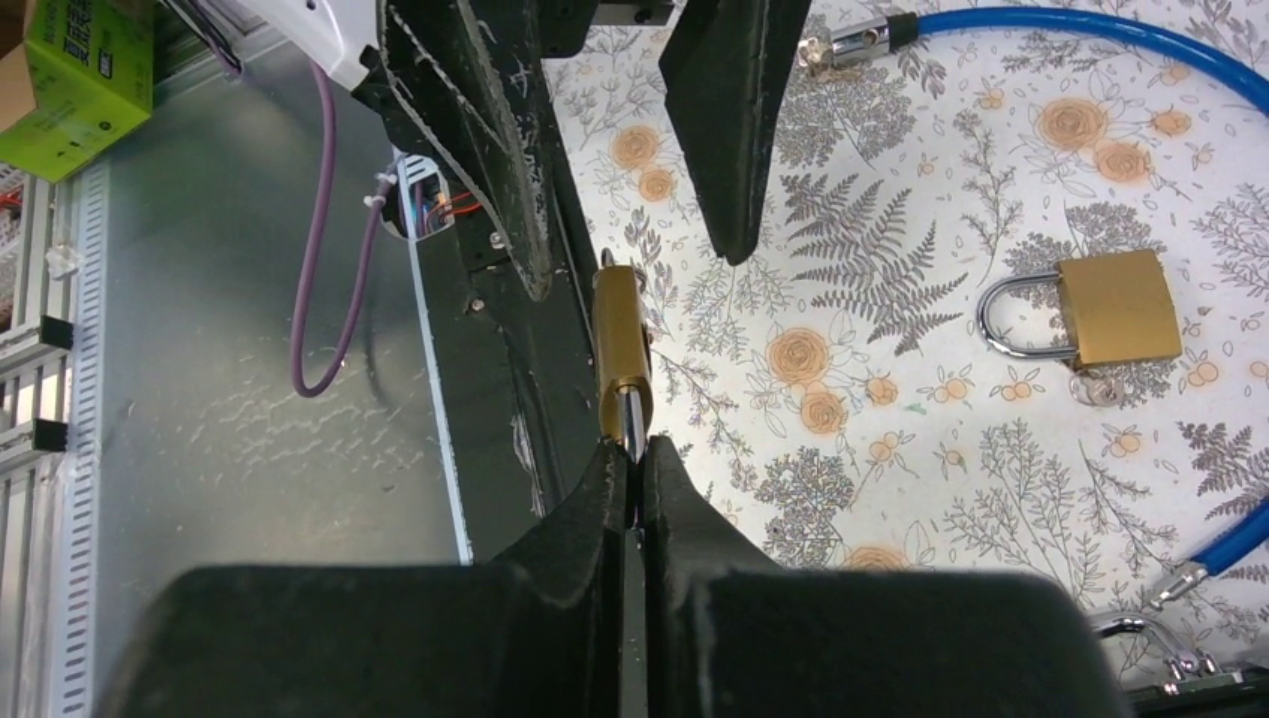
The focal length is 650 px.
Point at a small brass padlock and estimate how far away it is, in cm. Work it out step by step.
Position in the image: (1112, 284)
Endpoints: (1071, 260), (1082, 367)
Apparent size = √((1082 - 1071)² + (367 - 260)²) = 108 px
Real size ≈ 6.6 cm
Distance from the camera = focal length · real size / apparent size = 650 · 6.6 / 108 = 39.7 cm
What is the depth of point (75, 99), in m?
0.629
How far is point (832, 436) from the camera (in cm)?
41.1
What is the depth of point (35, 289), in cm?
66.3
